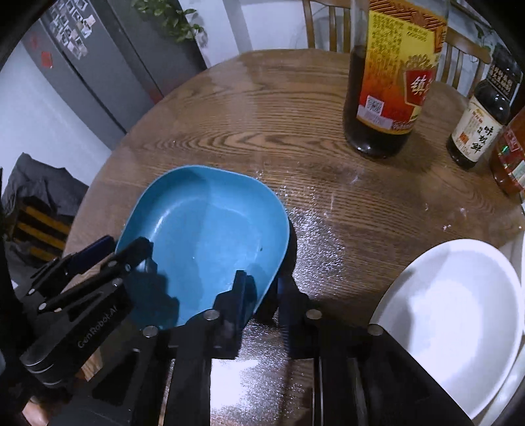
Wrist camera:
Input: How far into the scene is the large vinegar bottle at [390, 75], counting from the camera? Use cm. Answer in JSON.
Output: {"answer_cm": 7.6}
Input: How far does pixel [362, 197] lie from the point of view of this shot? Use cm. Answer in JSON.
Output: {"answer_cm": 14.3}
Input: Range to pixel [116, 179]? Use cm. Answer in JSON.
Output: {"answer_cm": 21.0}
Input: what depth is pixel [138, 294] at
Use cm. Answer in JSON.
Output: {"answer_cm": 13.5}
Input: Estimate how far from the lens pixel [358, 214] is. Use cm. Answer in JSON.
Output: {"answer_cm": 13.9}
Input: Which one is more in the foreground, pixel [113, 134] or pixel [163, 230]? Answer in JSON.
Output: {"answer": "pixel [163, 230]"}
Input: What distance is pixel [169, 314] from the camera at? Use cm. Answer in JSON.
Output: {"answer_cm": 13.2}
